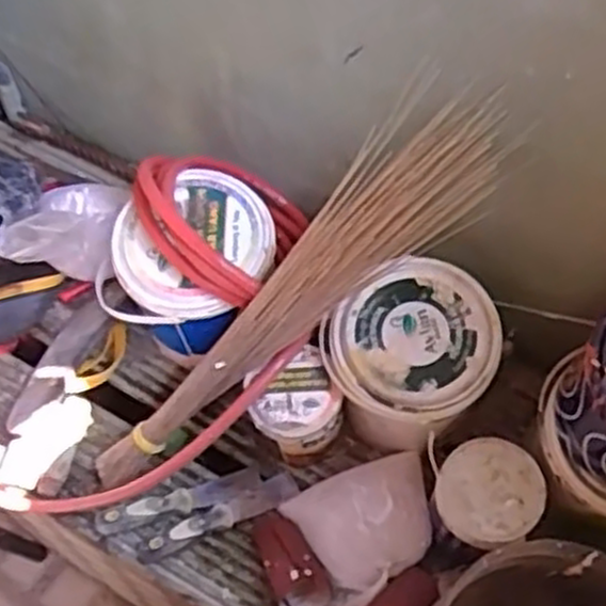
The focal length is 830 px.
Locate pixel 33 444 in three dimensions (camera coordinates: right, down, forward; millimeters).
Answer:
(-324, 170, 1008)

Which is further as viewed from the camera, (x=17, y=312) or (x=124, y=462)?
(x=17, y=312)

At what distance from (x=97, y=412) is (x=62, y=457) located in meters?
0.08

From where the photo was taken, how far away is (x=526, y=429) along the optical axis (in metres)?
1.06

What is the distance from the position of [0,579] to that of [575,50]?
4.290 ft

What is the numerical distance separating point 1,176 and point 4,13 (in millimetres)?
241

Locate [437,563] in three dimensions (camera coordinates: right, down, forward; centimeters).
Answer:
(15.6, 30.1, 95.6)

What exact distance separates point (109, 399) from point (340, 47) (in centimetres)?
54.3

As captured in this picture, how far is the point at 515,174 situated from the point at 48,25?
68.3 cm

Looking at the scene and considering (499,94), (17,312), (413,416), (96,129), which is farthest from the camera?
(96,129)

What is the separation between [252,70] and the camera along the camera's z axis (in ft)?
3.42

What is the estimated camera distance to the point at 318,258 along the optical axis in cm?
84.1

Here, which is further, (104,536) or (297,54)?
(104,536)

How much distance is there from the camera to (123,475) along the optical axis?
1.00 metres

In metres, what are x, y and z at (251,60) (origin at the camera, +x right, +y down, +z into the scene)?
(-0.063, -0.298, 1.033)

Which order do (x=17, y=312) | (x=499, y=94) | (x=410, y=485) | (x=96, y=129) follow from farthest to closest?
1. (x=96, y=129)
2. (x=17, y=312)
3. (x=410, y=485)
4. (x=499, y=94)

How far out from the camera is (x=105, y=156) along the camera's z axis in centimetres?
125.9

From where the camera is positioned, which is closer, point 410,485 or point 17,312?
point 410,485

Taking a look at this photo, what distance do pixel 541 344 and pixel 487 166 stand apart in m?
0.36

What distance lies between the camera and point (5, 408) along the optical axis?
42.18 inches

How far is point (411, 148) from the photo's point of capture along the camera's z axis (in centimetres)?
78.7

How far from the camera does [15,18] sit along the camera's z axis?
1134mm

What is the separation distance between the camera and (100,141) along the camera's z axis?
4.077 feet
